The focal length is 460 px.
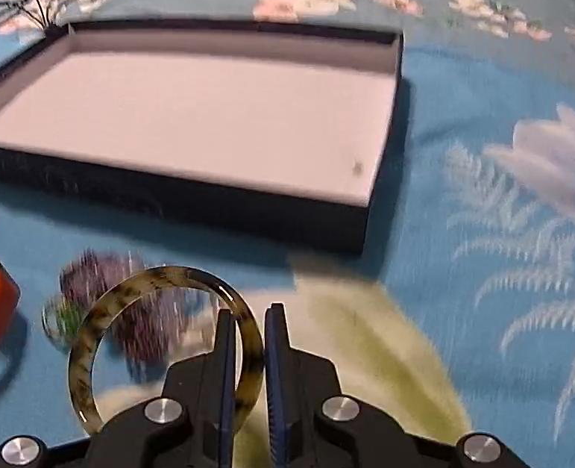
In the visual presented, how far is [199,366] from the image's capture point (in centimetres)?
9.2

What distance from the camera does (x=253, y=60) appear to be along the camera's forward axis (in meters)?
0.328

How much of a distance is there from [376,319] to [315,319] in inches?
0.92

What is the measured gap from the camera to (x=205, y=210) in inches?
7.89

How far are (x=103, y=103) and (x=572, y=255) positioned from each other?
0.305 m

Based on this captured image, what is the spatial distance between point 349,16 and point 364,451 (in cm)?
57.4

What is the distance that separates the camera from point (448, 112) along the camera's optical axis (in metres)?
0.271

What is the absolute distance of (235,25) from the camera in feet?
1.064

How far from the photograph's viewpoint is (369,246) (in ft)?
0.654

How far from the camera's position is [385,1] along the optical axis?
61.2cm

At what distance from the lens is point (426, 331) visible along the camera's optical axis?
169 millimetres

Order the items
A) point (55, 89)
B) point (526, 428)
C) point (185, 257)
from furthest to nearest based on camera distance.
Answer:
point (55, 89) > point (185, 257) > point (526, 428)

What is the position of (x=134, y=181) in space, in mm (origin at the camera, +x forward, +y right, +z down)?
(201, -70, -24)

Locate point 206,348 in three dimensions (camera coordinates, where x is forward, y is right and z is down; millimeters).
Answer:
(168, -30, 44)

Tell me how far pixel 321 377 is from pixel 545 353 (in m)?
0.116

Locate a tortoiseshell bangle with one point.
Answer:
(94, 342)

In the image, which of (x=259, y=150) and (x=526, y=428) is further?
(x=259, y=150)

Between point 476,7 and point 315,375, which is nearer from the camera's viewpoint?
point 315,375
